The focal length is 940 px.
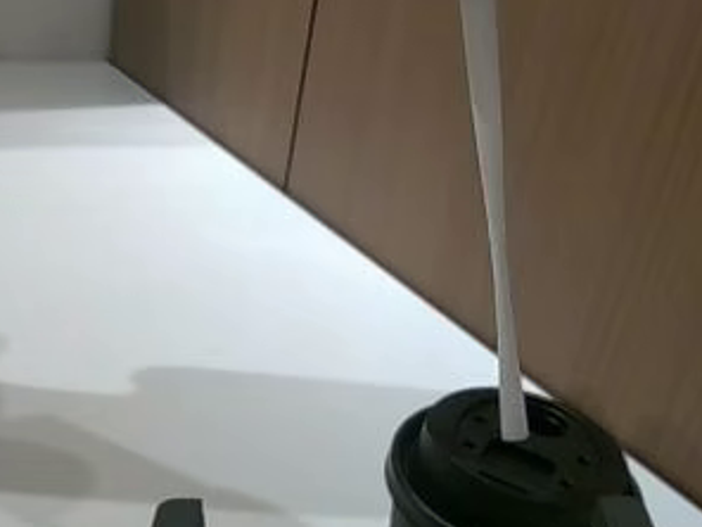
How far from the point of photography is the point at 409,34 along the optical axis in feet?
2.037

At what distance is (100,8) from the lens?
3.176 feet

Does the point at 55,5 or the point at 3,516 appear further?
the point at 55,5

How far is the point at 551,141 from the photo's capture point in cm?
53.5

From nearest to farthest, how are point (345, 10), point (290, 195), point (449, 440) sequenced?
point (449, 440) < point (345, 10) < point (290, 195)

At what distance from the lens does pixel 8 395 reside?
457mm

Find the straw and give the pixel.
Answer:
[480, 119]

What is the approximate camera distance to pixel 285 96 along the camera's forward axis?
75.0 cm

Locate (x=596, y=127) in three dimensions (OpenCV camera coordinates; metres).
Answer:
(0.132, -0.073, 0.509)

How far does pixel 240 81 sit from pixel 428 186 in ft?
0.812

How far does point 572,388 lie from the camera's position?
1.791ft

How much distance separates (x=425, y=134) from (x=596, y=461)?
0.347 metres

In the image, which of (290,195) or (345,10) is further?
(290,195)

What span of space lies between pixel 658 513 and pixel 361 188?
1.046 feet

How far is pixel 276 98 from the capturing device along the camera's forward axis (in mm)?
759

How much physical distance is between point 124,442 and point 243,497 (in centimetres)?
6.6

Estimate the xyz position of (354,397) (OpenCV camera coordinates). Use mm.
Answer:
(2, 75, 515)

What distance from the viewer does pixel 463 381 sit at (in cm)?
55.3
